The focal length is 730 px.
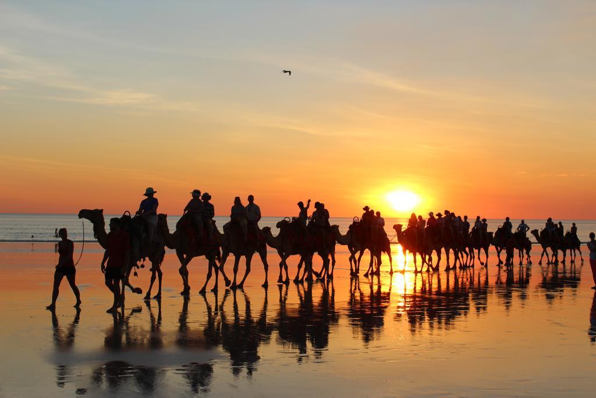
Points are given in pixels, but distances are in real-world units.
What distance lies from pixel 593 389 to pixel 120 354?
6.43m

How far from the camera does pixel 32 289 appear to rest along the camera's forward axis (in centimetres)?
2016

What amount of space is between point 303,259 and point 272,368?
585 inches

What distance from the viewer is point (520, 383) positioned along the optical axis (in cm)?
905

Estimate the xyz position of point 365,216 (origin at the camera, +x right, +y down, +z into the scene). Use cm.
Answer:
(260, 68, 2841)

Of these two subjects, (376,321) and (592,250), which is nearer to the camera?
(376,321)

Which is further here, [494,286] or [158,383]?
[494,286]

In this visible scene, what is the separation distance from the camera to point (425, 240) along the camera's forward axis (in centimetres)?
3172

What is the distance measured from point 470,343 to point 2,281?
16.0 metres

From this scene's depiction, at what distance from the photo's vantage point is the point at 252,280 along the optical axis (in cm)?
2442

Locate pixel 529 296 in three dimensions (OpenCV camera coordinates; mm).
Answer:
(6160, 2588, 19562)

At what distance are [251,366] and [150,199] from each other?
30.9 feet

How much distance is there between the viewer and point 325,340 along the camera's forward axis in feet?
40.0

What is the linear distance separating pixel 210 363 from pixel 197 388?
1.41m

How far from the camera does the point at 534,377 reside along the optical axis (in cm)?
939

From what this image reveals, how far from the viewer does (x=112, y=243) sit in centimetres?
1596

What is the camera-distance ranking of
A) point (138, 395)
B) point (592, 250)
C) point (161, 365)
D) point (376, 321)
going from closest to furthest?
1. point (138, 395)
2. point (161, 365)
3. point (376, 321)
4. point (592, 250)

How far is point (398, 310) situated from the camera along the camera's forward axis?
635 inches

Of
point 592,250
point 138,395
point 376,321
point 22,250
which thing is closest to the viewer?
point 138,395

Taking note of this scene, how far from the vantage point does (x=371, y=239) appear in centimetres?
2814

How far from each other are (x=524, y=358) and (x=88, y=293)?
12.2m

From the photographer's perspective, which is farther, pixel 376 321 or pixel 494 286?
pixel 494 286

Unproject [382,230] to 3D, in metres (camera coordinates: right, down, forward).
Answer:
(3.34, 1.25, 29.20)
